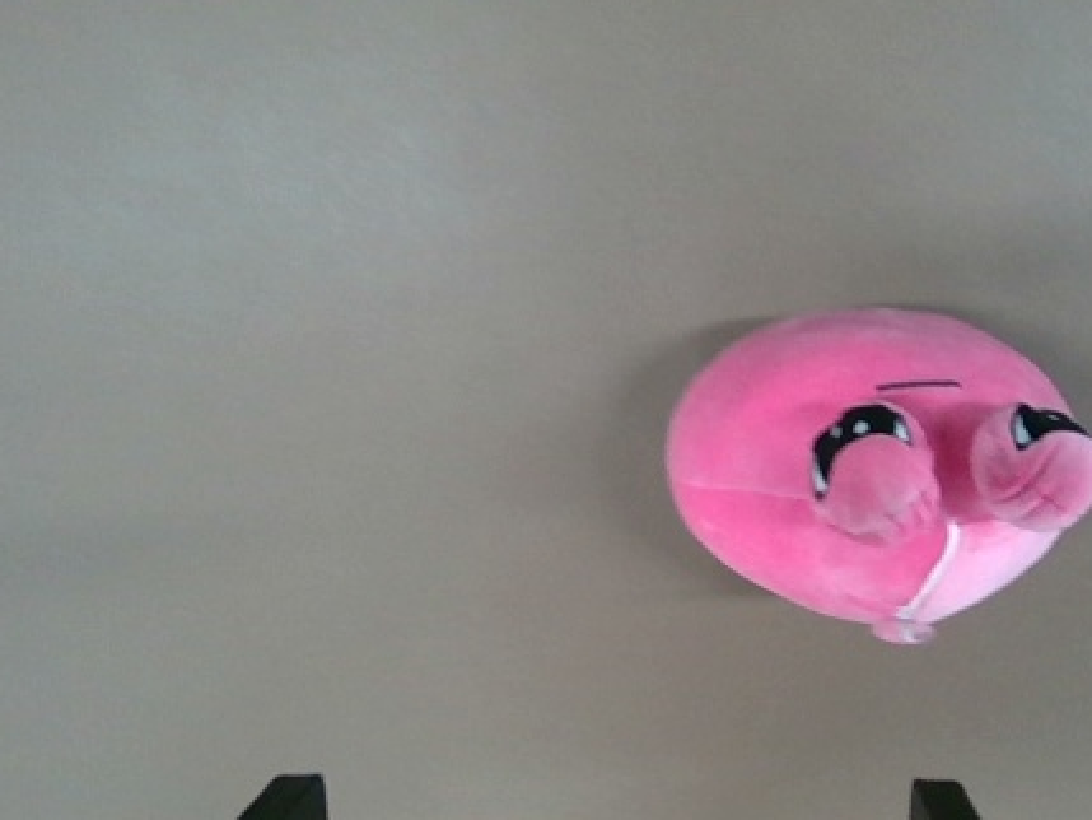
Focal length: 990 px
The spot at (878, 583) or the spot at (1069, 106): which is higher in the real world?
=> the spot at (878, 583)
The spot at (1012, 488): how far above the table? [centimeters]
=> 18.3 cm
